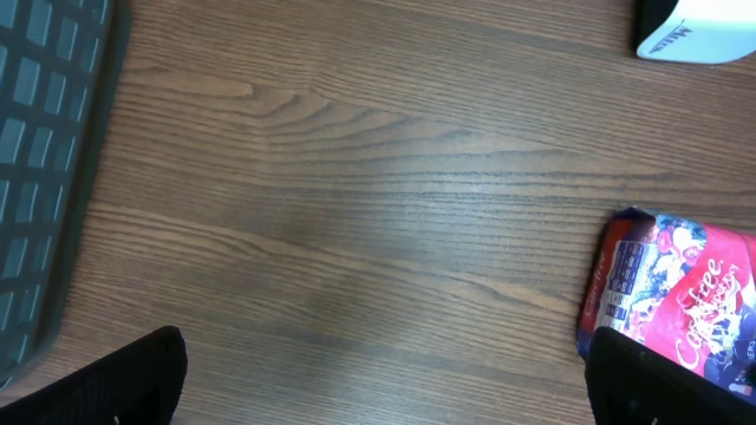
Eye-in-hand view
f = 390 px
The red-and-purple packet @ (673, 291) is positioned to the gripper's right.
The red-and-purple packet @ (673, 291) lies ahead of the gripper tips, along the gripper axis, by 0.145 m.
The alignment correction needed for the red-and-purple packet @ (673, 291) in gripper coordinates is 0.207 m to the right and 0.094 m down.
